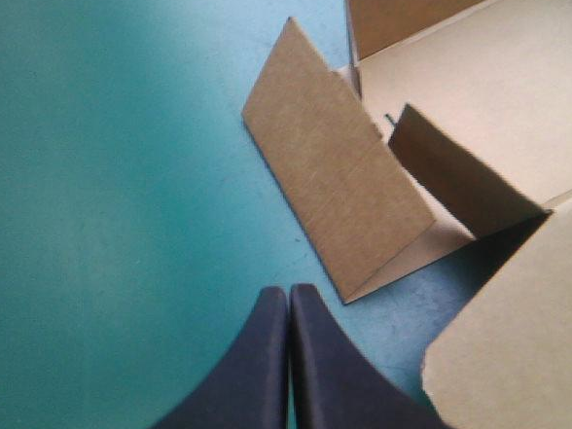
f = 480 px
> Which is farther from the spot the photo was taken from, the surface at (82,243) or the surface at (398,402)?
The surface at (82,243)
> The surface at (6,95) is how far from the surface at (227,111)? In inches, please.
8.6 in
> distance the surface at (120,259) and the surface at (122,358)
In inches, please.
2.9 in
> Which is further off, the surface at (227,111) or the surface at (122,358)?
The surface at (227,111)
